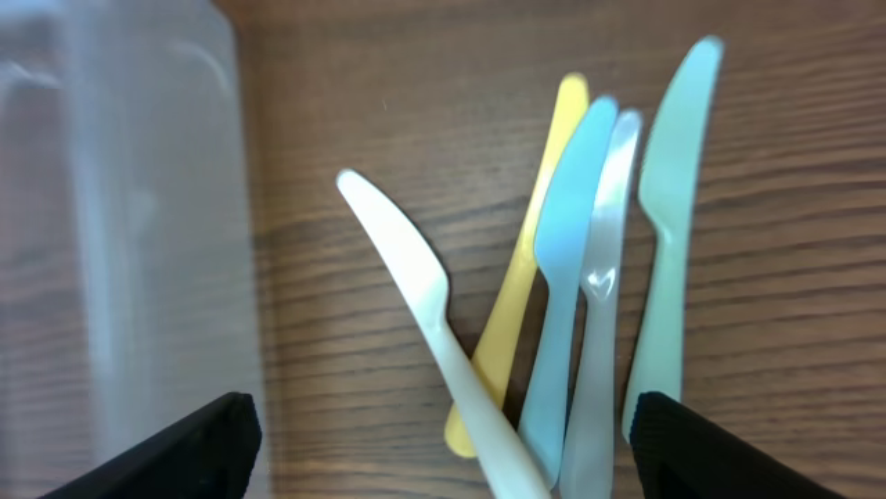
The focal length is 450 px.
(1) If rows were numbered upward starting from the bottom edge, which of the green knife at pixel (669, 178) or the yellow knife at pixel (496, 347) would be in a higher-numbered row?
A) the yellow knife
B) the green knife
Solution: B
(2) If the green knife at pixel (669, 178) were nudged slightly leftward in the image, would it get farther sideways from the yellow knife at pixel (496, 347)?
A) yes
B) no
Solution: B
